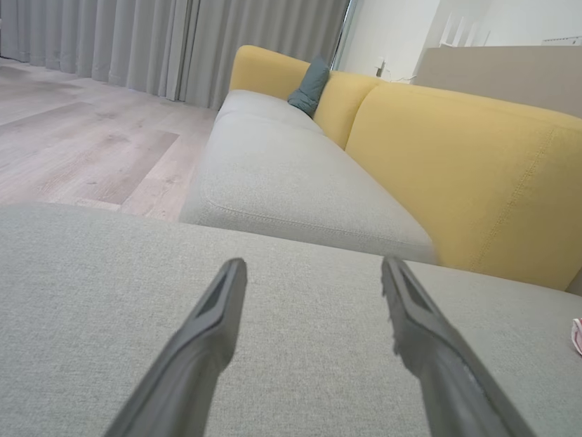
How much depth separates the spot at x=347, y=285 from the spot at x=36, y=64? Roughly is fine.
Around 117 inches.
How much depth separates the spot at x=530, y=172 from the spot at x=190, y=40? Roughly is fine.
Around 111 inches.
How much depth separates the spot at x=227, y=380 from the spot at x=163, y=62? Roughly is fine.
Around 128 inches.
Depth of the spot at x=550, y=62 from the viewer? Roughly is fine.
Around 39 inches.
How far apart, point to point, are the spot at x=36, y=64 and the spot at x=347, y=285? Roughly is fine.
Around 165 inches.
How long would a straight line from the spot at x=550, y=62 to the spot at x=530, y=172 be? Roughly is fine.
Around 24 inches.
